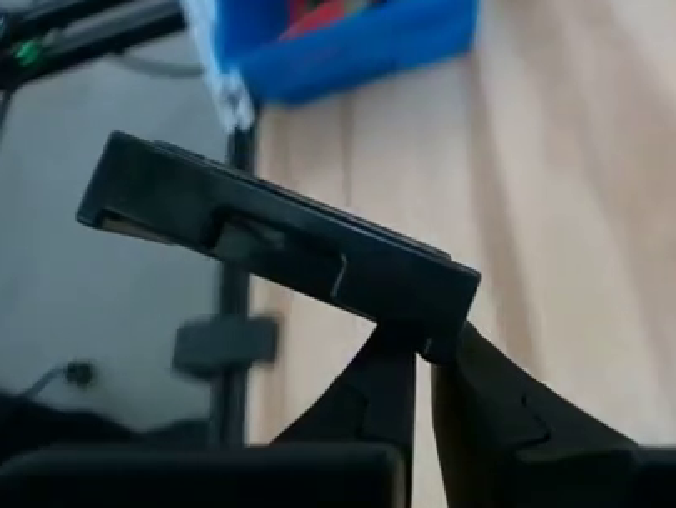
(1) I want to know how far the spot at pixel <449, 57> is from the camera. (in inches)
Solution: 12.7 in
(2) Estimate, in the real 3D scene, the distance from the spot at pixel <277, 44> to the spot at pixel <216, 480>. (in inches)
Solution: 11.5 in
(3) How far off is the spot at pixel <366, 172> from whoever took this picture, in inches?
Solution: 12.1 in
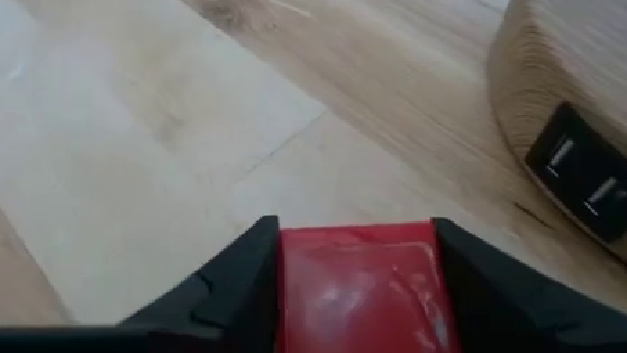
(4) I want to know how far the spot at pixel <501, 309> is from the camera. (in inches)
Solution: 2.8 in
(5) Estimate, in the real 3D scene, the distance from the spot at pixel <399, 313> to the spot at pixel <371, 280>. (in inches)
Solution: 0.3 in
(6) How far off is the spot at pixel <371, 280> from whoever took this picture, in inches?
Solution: 3.5 in
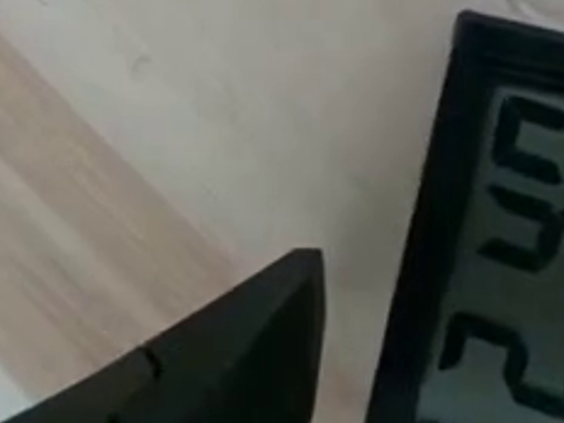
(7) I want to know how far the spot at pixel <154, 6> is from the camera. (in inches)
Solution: 4.0 in
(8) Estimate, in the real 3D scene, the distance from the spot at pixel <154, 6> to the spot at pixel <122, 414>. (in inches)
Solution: 2.1 in
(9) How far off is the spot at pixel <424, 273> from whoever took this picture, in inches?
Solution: 3.7 in
